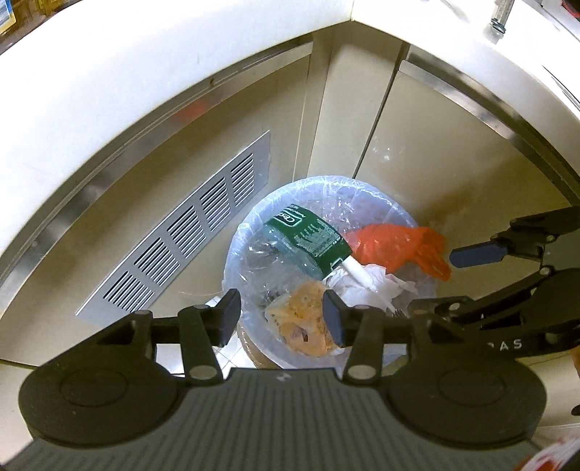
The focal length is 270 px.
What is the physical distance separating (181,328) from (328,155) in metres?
0.348

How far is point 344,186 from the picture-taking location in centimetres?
36.0

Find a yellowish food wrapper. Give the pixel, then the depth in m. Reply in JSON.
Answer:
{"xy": [304, 322], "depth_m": 0.251}

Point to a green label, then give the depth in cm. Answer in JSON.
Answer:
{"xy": [308, 237], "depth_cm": 27.8}

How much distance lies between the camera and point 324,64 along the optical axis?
255 millimetres

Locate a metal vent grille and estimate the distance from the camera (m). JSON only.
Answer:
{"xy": [181, 232], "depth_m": 0.229}

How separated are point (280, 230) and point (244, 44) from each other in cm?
19.1

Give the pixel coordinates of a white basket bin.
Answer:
(232, 253)

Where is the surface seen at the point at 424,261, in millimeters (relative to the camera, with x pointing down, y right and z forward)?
(35, 153, 261)

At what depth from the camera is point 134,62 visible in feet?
0.264

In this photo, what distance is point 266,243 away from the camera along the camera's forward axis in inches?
11.59

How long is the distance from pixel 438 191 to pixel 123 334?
344mm

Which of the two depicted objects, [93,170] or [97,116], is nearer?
[97,116]

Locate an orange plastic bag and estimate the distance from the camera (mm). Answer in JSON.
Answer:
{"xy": [394, 246], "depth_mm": 279}

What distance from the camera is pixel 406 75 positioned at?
0.217 meters

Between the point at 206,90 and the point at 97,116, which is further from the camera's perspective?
the point at 206,90

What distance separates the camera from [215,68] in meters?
0.118

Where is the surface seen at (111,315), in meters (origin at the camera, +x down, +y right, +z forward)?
(0.076, -0.152, 0.197)

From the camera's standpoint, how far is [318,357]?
0.247 metres

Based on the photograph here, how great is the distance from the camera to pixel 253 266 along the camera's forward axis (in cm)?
29.2

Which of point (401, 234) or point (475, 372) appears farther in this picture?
point (401, 234)

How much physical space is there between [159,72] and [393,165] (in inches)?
11.76
